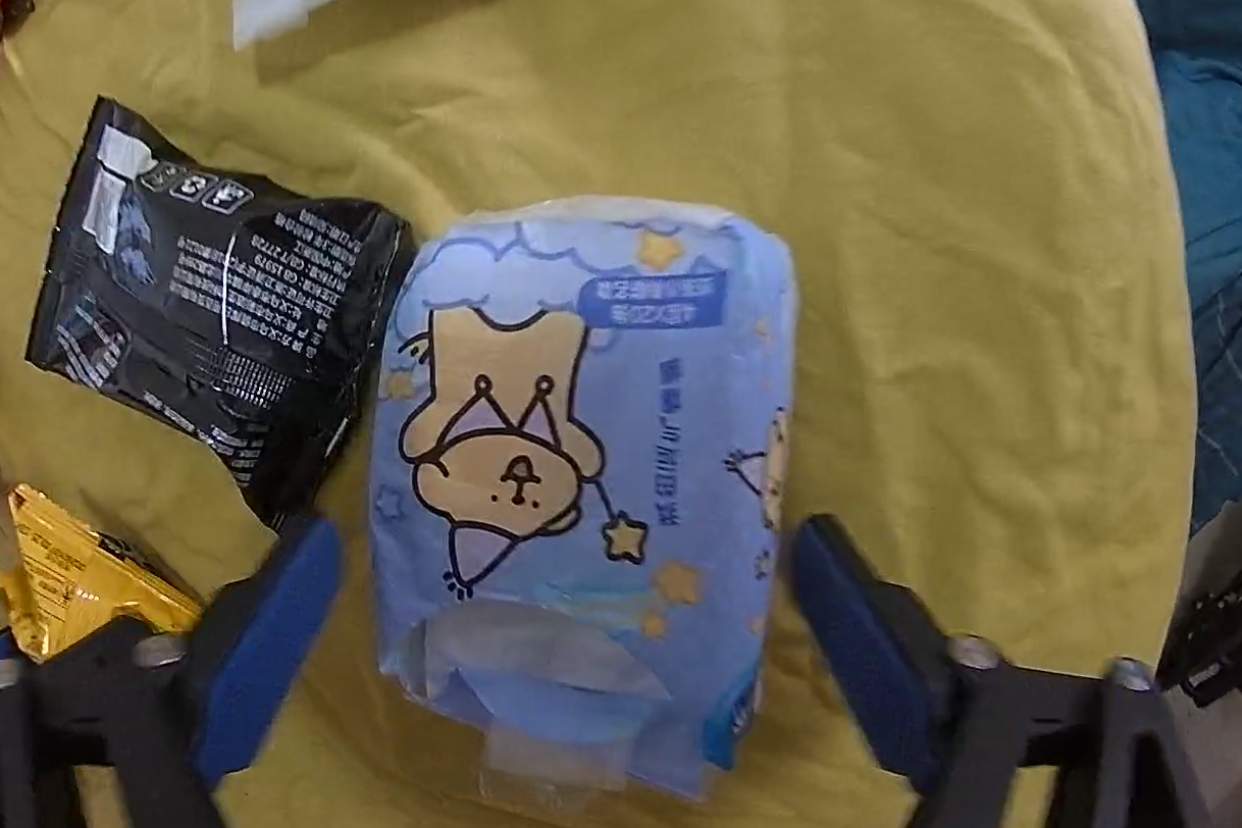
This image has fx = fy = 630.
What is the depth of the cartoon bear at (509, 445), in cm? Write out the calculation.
True size ≈ 4.0 cm
Edges: (468, 306), (537, 538)
Size in pixels = sqrt((537 - 468)^2 + (538 - 306)^2) = 242 px
Depth = focal length * true size / size in pixels = 630 * 4.0 / 242 = 10.4 cm
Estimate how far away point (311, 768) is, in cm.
15.5
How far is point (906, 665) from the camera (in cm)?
6.8
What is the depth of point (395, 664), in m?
0.11
